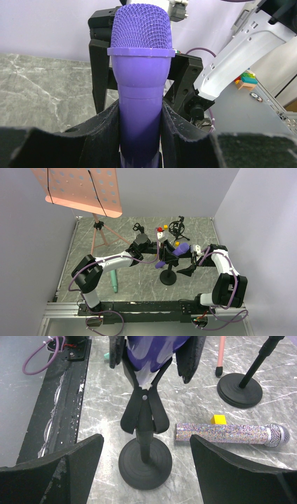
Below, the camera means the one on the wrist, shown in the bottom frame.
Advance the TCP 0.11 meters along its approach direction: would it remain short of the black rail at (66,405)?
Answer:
yes
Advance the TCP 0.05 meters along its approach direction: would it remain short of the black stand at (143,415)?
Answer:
no
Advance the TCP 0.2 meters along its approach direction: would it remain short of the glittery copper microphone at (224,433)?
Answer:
no
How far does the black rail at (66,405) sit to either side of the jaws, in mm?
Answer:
left: 216 millimeters
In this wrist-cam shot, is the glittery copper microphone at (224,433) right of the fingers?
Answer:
yes
